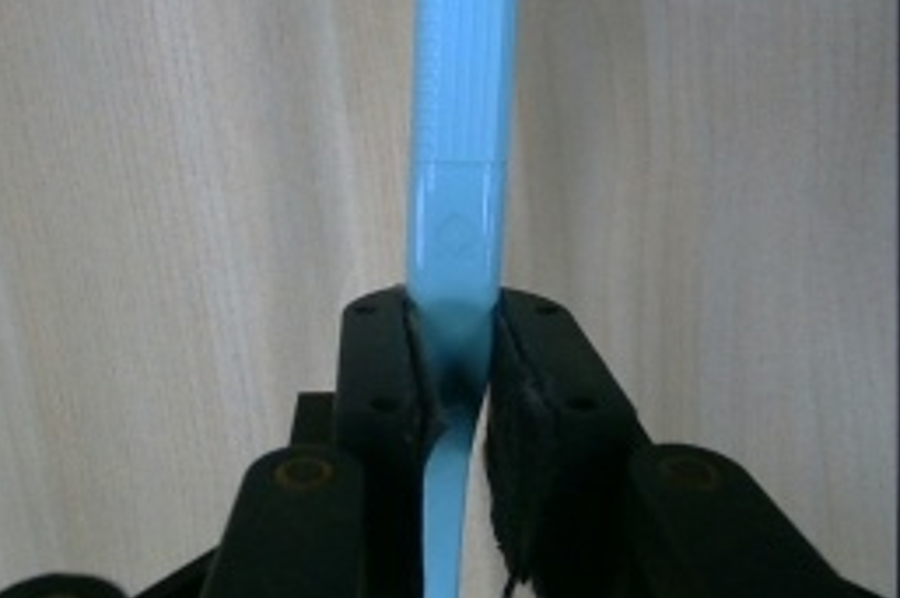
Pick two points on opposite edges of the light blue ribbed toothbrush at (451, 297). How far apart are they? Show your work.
Actual size ≈ 1.0 cm
Opposite edges: (406, 296), (497, 298)
Size in pixels = √((497 - 406)² + (298 - 296)²) = 91 px
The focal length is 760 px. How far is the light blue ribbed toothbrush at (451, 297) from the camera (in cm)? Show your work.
Depth = focal length · actual size / size in pixels = 760 · 1.0 / 91 = 8.4 cm
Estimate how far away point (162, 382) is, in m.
0.170
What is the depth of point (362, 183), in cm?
15.9
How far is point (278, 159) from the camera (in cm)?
15.9
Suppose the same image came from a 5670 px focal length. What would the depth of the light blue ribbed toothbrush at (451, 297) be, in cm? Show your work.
Depth = focal length · actual size / size in pixels = 5670 · 1.0 / 91 = 62.3 cm
